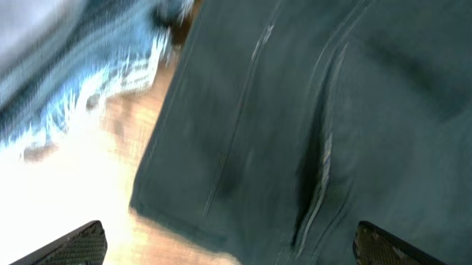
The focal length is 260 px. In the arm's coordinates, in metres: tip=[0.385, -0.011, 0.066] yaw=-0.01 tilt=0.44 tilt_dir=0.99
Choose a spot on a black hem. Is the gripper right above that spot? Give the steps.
Black hem: pixel (324, 174)
Where the gripper would land: (202, 182)
Offset right in the picture ≈ 0.090 m
Offset up in the picture ≈ 0.002 m
Picture right, in the arm's axes = (cos(yaw), sin(yaw)) = (cos(-0.01), sin(-0.01)) = (1.000, -0.010)
Picture up, in the arm's axes = (-sin(yaw), cos(yaw)) = (0.010, 1.000)
Move = offset right × picture right + offset up × picture up = 0.090 × (1.000, -0.010) + 0.002 × (0.010, 1.000) = (0.090, 0.001) m
Goal = tip + move = (0.385, -0.011) + (0.090, 0.001) = (0.475, -0.010) m
Length of the move = √(0.090² + 0.001²) = 0.090 m
Lined up (within 0.02 m)? 0.090 ≥ 0.02, so no
